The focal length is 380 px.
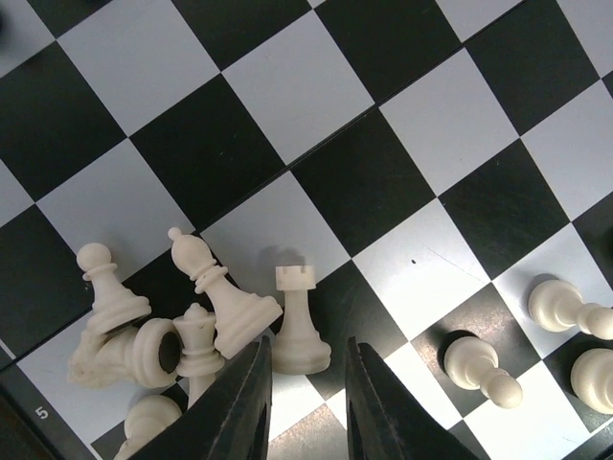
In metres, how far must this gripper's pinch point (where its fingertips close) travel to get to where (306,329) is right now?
0.009

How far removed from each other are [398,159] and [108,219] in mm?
85

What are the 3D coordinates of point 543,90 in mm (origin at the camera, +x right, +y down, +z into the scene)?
(71, -43, 112)

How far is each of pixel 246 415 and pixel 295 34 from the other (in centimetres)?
9.7

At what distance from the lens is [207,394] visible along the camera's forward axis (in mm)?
64

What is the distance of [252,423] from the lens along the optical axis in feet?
0.235

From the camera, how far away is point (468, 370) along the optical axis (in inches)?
4.25

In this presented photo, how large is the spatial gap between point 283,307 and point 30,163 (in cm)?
8.1

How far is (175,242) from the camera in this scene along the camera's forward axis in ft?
0.339

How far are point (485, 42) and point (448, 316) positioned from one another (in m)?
0.083

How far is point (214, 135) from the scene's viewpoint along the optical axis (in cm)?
10.5

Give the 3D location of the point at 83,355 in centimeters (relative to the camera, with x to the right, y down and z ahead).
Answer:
(-6.1, 3.3, 10.0)

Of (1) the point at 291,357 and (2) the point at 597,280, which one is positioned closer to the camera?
(1) the point at 291,357

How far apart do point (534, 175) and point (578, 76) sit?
0.033m

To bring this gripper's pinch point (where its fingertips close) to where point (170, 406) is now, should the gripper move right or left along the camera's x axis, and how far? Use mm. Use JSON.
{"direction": "left", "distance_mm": 40}

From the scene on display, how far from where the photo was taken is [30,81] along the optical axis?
10.1 cm

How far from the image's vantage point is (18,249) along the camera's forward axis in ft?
0.340

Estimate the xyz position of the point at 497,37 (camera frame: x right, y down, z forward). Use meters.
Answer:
(0.056, -0.058, 0.110)

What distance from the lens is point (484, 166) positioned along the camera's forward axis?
0.112 meters

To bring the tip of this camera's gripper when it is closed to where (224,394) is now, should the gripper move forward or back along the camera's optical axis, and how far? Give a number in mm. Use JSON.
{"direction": "back", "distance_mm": 32}

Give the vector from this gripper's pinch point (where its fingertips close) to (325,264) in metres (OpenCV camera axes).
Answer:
(0.004, -0.024, 0.015)

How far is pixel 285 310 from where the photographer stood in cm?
10.5
